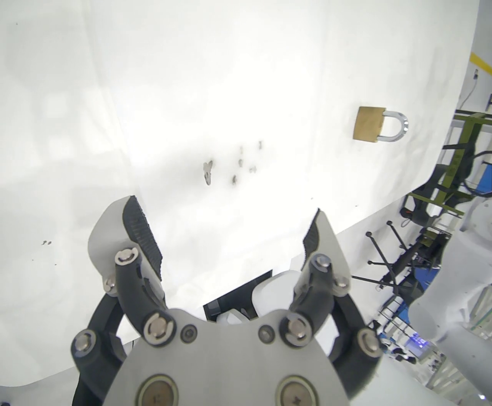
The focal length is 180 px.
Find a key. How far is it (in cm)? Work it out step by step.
Location: (207, 173)
Edges: (206, 183), (208, 161)
Size in pixels = √((208 − 206)² + (183 − 161)²) = 22 px
True size ≈ 2.1 cm
Distance = focal length × true size ÷ size in pixels = 180 × 2.1 ÷ 22 = 17.2 cm
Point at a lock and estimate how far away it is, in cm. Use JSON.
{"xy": [370, 125], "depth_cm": 23.8}
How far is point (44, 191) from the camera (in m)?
0.128
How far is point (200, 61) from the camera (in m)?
0.139
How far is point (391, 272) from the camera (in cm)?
195.9
